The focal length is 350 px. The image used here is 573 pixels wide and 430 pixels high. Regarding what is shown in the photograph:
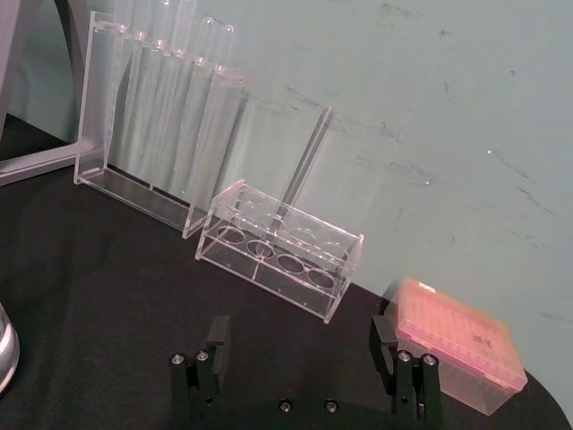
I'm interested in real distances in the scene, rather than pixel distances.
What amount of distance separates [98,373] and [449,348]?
285mm

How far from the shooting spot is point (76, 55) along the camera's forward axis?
385 millimetres

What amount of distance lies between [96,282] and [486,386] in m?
0.36

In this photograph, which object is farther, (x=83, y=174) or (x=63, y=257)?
(x=83, y=174)

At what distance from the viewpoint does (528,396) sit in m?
0.38

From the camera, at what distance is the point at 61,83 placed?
1.503 ft

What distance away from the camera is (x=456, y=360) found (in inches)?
12.36

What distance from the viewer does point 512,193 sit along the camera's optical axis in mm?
350

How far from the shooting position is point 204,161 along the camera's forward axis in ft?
1.42

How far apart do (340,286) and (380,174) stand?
0.13m

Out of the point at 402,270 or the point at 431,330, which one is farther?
the point at 402,270

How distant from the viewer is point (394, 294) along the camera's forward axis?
1.399 feet

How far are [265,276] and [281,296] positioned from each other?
29mm

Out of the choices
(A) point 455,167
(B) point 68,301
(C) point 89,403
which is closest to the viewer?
(C) point 89,403

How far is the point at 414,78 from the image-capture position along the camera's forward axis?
0.34 m

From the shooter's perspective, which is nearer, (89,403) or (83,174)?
(89,403)

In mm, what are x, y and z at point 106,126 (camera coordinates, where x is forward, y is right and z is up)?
(409, -208, 103)

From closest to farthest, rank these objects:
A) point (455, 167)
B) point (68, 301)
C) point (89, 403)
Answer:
1. point (89, 403)
2. point (68, 301)
3. point (455, 167)

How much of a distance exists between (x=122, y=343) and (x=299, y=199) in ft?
0.78

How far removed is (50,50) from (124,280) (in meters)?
0.34

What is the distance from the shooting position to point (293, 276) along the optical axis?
39.3 centimetres

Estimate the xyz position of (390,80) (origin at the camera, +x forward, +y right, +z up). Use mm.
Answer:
(344, 104, 132)

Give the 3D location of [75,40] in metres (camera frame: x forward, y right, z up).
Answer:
(0.373, -0.223, 0.187)
